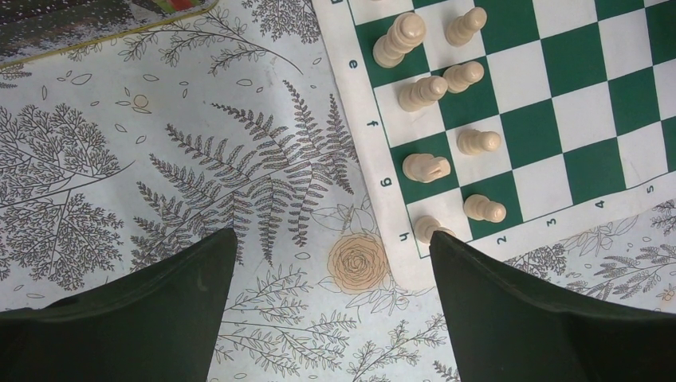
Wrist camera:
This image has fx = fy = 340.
(1) I want to know how far pixel <479, 192> is from the camera.
Solution: About 22.1 cm from the camera.
(2) is pixel <241, 78> more distant from the lens than pixel <129, 286>
Solution: yep
(3) i need the depth for pixel <339, 88>
Solution: It's about 20.2 cm away.
(4) Give me the range from the camera to pixel <307, 126>.
Solution: The depth is 20.4 cm.
(5) Could you estimate how far pixel <135, 59> is from the camera?
Solution: 18.8 cm.
(6) Tell me how far into the scene pixel <524, 97> sits, measured from the camera.
Solution: It's about 21.5 cm away.
(7) How far does pixel <241, 78> sit from pixel <479, 192>?
Solution: roughly 16.3 cm
